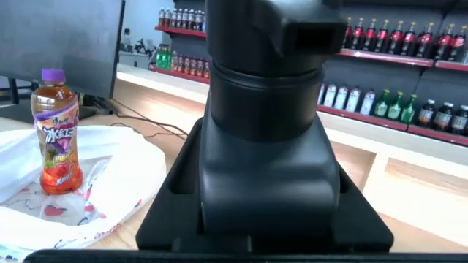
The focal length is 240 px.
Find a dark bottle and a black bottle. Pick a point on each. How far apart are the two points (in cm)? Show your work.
Dark bottle: at (408, 46), depth ≈ 151.4 cm
Black bottle: at (382, 35), depth ≈ 155.7 cm
Difference across the image ≈ 15.8 cm
Depth difference = 155.7 - 151.4 = 4.3 cm
Total distance = √(difference across the image² + depth difference²) = √(15.8² + 4.3²) = 16.4 cm
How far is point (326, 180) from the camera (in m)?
0.07
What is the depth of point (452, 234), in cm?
46.1
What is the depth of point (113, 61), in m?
0.68
